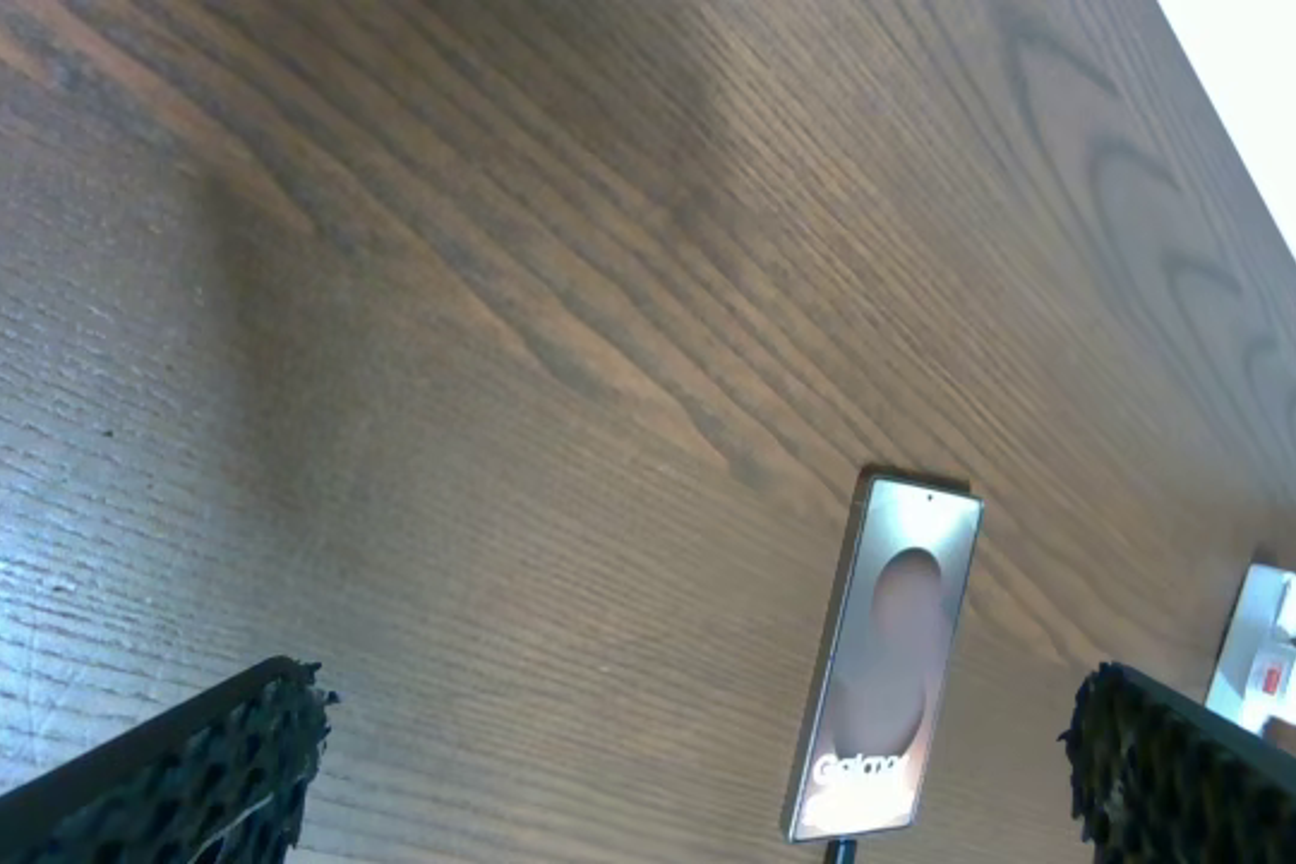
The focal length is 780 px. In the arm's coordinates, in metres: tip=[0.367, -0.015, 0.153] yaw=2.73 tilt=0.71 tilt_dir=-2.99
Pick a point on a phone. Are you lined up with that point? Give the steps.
Phone: at (891, 654)
Going straight down, the gripper lands at: (372, 499)
Gap right in the image ≈ 0.221 m
Gap up in the image ≈ -0.092 m
Image right, in the arm's axes = (cos(yaw), sin(yaw)) = (cos(2.73), sin(2.73)) = (-0.916, 0.400)
Image up, in the arm's axes = (-sin(yaw), cos(yaw)) = (-0.400, -0.916)
Move = gap right * image right + gap up * image up = 0.221 * (-0.916, 0.400) + (-0.092) * (-0.400, -0.916) = (-0.166, 0.173) m
New position = tip + move = (0.367, -0.015) + (-0.166, 0.173) = (0.201, 0.158) m
Length of the move = sqrt((-0.166)^2 + 0.173^2) = 0.240 m
Lined up (within 0.02 m)? 0.240 >= 0.02, so no
